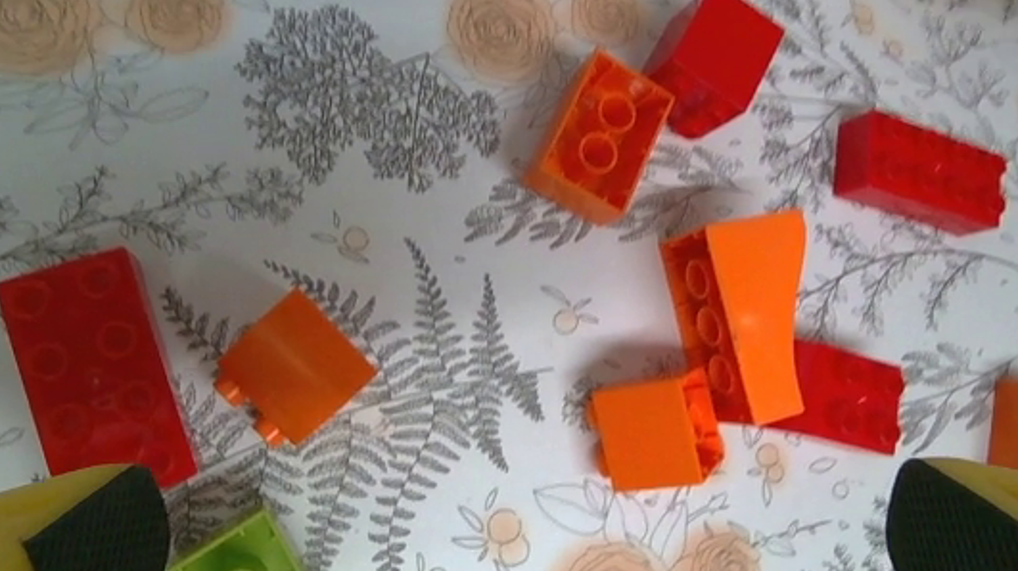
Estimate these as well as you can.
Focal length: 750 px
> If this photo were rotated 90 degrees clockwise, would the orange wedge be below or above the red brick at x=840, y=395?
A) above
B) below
A
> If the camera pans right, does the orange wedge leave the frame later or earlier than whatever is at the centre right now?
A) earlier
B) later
A
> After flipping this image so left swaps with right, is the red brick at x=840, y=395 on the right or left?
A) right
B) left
B
